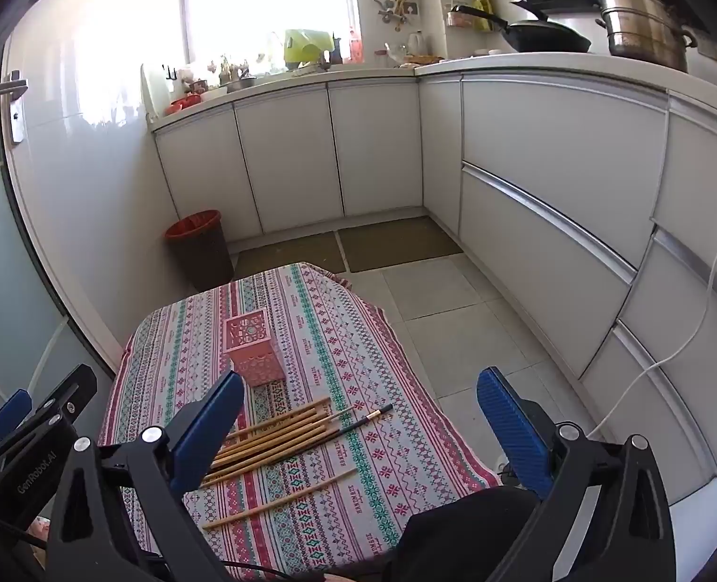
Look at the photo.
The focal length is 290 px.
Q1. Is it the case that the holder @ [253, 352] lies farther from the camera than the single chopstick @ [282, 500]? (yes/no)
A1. yes

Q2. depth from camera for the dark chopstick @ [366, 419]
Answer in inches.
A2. 15.4 in

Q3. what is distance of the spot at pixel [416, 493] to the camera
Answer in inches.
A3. 11.7 in

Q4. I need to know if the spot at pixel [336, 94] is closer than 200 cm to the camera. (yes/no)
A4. yes

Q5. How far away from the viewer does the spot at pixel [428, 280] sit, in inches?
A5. 42.3 in

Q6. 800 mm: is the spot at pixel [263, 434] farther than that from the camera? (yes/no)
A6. no

